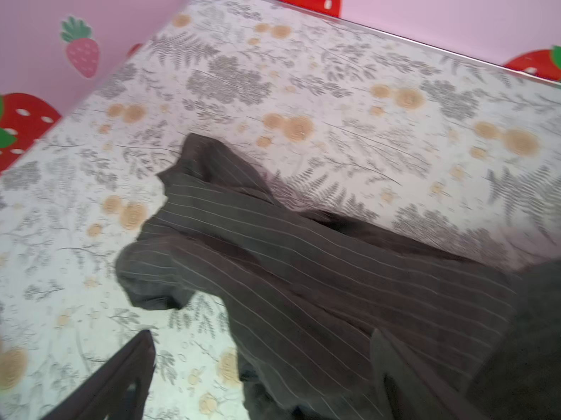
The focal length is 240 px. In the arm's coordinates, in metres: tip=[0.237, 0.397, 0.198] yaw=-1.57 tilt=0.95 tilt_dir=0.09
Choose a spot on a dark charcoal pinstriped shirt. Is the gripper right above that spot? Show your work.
Dark charcoal pinstriped shirt: at (308, 286)
Going straight down, the gripper lands at: (280, 341)
Gap right in the picture ≈ 0.031 m
Gap up in the picture ≈ 0.047 m
Picture right, in the arm's axes = (cos(yaw), sin(yaw)) = (cos(-1.57), sin(-1.57)) = (0.001, -1.000)
Picture up, in the arm's axes = (-sin(yaw), cos(yaw)) = (1.000, 0.001)
Move = gap right * picture right + gap up * picture up = 0.031 * (0.001, -1.000) + 0.047 * (1.000, 0.001) = (0.047, -0.031) m
Goal = tip + move = (0.237, 0.397) + (0.047, -0.031) = (0.284, 0.366) m
Distance to move = sqrt(0.047^2 + (-0.031)^2) = 0.056 m
Lined up (within 0.02 m)? 0.056 >= 0.02, so no
